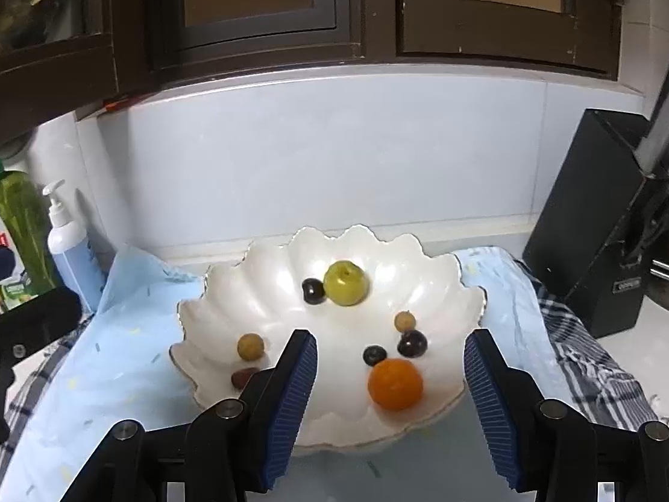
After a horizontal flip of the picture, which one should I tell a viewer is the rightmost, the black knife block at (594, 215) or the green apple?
the green apple

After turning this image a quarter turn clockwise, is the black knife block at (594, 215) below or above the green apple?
below

